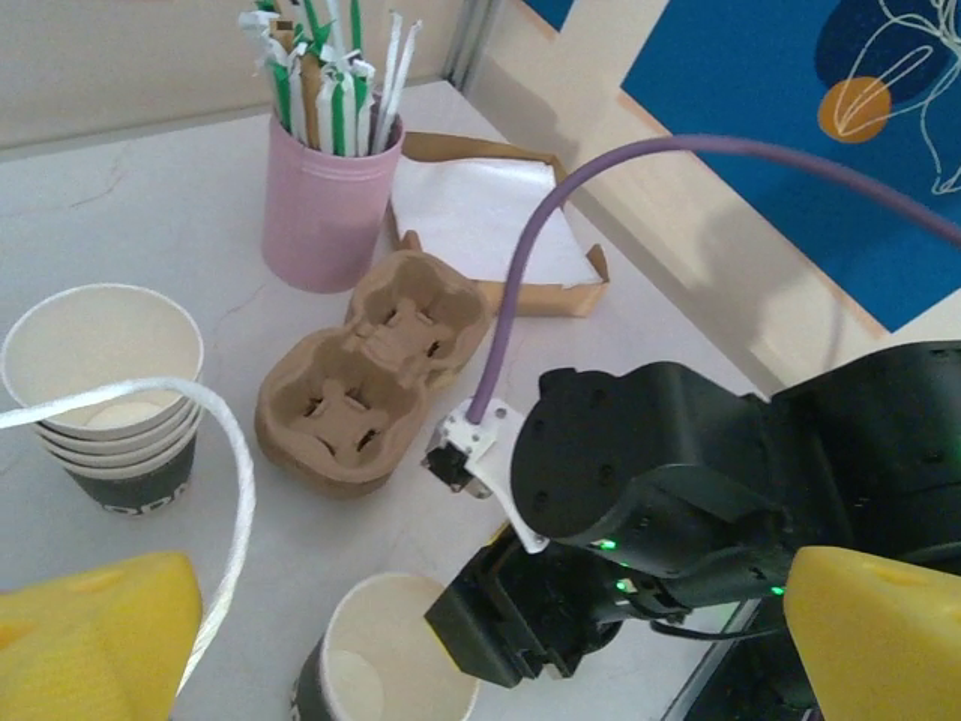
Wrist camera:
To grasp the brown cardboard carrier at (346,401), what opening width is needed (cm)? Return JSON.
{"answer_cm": 9.9}
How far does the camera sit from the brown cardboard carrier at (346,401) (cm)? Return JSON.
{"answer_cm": 44.9}
